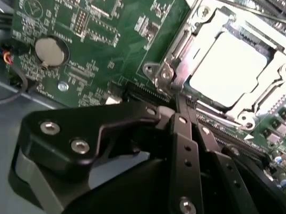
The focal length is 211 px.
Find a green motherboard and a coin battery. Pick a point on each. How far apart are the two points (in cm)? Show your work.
Green motherboard: pixel (103, 55), depth ≈ 15.0 cm
Coin battery: pixel (50, 51), depth ≈ 14.4 cm
Gap across the image ≈ 3.5 cm
Depth gap = 15.0 - 14.4 = 0.6 cm
Distance = √(gap across the image² + depth gap²) = √(3.5² + 0.6²) = 3.6 cm
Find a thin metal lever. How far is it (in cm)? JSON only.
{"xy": [251, 10], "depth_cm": 12.9}
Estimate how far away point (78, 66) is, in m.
0.15
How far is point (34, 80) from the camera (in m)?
0.16
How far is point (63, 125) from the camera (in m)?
0.07
